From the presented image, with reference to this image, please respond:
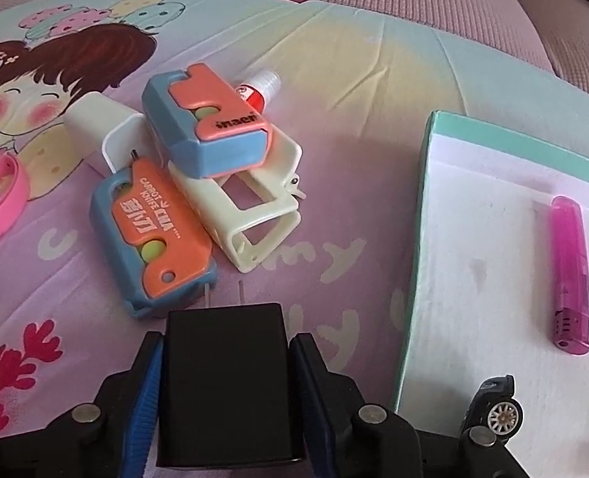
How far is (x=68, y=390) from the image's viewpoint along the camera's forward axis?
119 mm

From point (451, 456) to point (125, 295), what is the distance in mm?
123

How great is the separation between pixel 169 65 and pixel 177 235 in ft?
0.501

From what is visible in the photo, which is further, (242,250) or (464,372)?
(242,250)

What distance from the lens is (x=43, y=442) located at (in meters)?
0.057

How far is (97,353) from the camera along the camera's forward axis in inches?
5.09

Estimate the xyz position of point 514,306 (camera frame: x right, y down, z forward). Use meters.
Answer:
(0.096, 0.028, 0.142)

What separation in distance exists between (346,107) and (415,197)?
2.71 inches

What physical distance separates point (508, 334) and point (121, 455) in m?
0.143

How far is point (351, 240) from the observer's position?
0.162 meters

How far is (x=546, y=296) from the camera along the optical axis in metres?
0.144

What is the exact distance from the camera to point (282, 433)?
94mm

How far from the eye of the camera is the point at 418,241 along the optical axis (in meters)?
0.126

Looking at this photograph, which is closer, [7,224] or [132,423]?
[132,423]

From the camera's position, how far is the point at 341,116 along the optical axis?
8.01 inches

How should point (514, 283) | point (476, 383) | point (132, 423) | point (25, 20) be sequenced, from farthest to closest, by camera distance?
point (25, 20)
point (514, 283)
point (476, 383)
point (132, 423)

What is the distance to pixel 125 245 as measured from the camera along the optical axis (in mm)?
138

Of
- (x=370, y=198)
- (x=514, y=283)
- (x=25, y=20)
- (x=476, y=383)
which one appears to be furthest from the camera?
(x=25, y=20)

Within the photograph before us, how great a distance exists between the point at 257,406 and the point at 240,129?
0.313 ft

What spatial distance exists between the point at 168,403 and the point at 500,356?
4.84 inches

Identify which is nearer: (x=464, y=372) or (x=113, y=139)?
(x=464, y=372)

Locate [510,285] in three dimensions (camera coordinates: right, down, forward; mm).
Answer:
(96, 19, 147)

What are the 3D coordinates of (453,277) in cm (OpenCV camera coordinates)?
(6.7, 1.6, 14.9)
